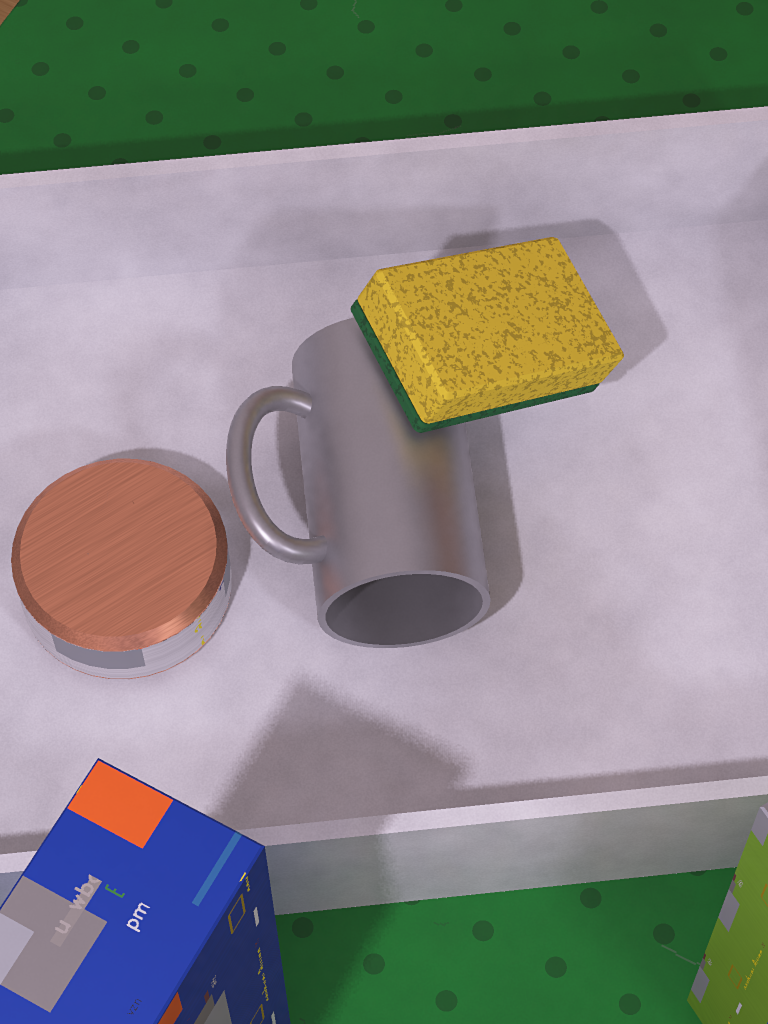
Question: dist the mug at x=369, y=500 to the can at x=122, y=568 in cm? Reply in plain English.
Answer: A string stretched from the mug at x=369, y=500 to the can at x=122, y=568 would measure 10.2 centimeters.

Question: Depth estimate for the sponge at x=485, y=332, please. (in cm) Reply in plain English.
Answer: From the lens, the sponge at x=485, y=332 is about 90.0 centimeters away.

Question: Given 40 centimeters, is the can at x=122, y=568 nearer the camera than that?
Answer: No.

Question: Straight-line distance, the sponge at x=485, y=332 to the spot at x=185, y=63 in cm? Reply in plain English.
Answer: The spot at x=185, y=63 lies at a distance from the sponge at x=485, y=332 of about 25.6 centimeters.

